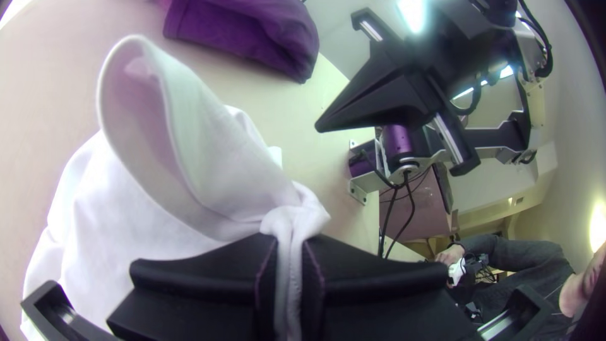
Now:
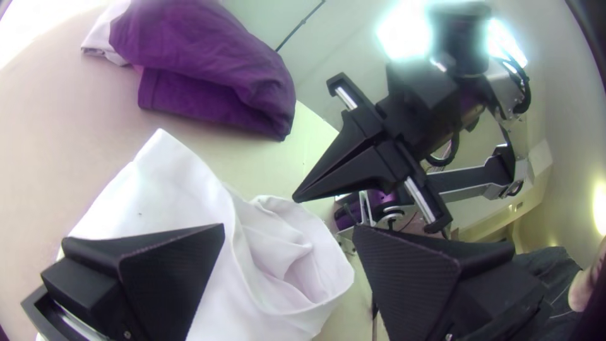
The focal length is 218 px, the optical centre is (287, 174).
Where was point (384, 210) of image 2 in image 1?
[399, 161]
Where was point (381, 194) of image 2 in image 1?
[398, 144]
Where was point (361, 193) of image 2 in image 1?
[377, 142]
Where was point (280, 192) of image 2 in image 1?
[297, 129]
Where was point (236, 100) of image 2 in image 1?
[263, 35]
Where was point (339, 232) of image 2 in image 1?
[353, 179]
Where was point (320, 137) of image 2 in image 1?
[337, 86]
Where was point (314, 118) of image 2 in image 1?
[332, 69]
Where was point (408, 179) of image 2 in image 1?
[437, 116]
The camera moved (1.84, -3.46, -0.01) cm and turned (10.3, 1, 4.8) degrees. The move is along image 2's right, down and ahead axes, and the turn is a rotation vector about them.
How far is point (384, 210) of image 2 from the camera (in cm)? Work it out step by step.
Match in image 1: (399, 161)
Lens distortion: too large to triangulate
Depth by eye ~ 29.2 cm
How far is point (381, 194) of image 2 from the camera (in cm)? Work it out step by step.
Match in image 1: (398, 144)
Lens distortion: too large to triangulate
Depth by eye ~ 30.5 cm
